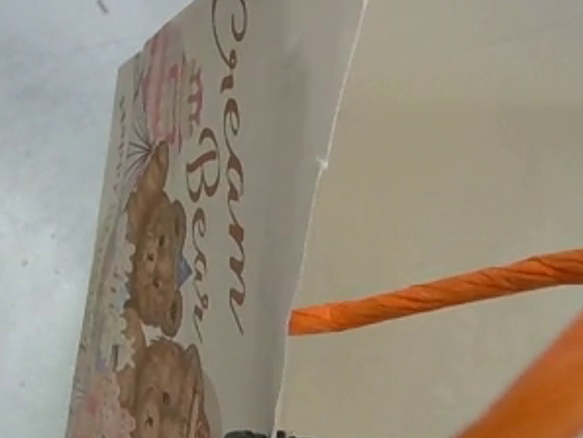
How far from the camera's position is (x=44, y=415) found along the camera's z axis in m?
0.47

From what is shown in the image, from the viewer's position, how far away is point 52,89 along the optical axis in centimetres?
53.2

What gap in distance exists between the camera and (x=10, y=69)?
1.731ft

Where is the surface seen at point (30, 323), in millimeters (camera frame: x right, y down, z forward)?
(-165, 66, 480)

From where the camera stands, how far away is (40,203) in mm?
506

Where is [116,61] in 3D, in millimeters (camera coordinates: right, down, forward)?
(-122, -108, 551)

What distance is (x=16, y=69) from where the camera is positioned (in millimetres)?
529

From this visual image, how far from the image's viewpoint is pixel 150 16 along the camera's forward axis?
22.41 inches

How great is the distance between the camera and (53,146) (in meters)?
0.52

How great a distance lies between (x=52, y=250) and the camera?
49.8 centimetres

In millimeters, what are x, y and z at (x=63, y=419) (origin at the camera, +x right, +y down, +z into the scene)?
(-142, 124, 467)

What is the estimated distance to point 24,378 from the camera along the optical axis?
0.47 metres
